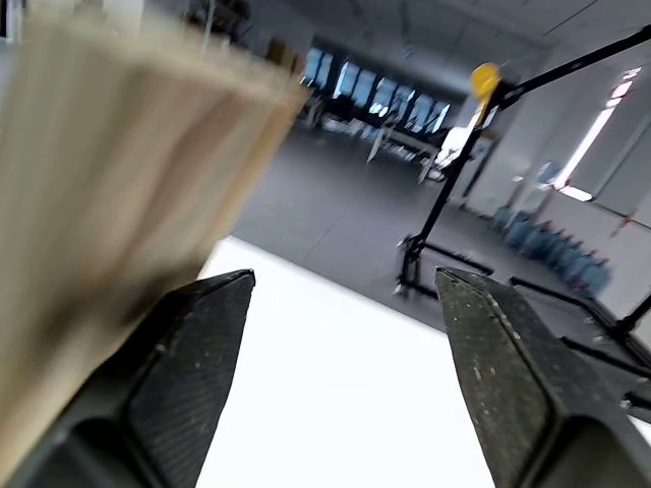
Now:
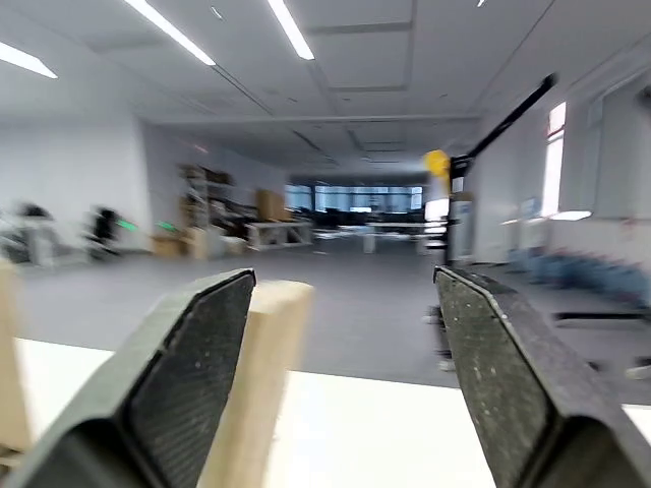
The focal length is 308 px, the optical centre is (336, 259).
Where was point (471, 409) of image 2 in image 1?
on the gripper
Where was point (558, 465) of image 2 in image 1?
on the gripper
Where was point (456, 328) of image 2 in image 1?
on the gripper
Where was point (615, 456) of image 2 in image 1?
on the gripper
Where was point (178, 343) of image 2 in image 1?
on the gripper
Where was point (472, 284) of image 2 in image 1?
on the gripper
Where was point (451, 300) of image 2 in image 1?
on the gripper
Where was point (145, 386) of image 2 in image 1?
on the gripper
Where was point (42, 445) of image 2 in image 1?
on the gripper
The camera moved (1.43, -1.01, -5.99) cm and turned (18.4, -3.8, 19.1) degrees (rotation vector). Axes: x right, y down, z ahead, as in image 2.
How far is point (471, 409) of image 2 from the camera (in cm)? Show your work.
In image 1: it moves with the camera, so can't triangulate
Depth by eye ≈ 7.5 cm
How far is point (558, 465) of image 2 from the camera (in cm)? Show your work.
In image 1: it moves with the camera, so can't triangulate
Depth by eye ≈ 5.3 cm
